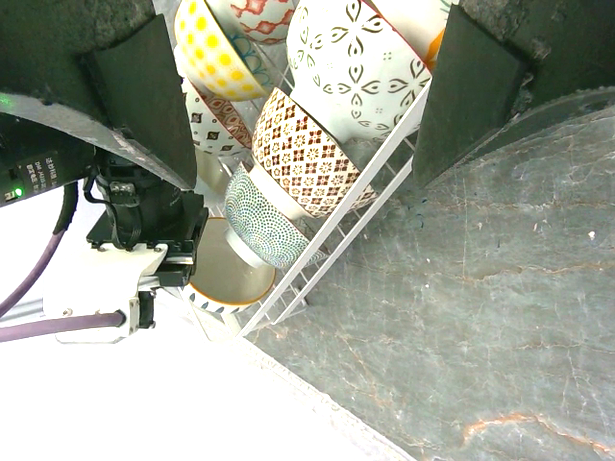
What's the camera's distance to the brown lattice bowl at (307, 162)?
around 24.7 cm
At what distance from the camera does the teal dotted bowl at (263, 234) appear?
around 29.6 cm
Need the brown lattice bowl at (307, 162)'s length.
around 8.1 cm
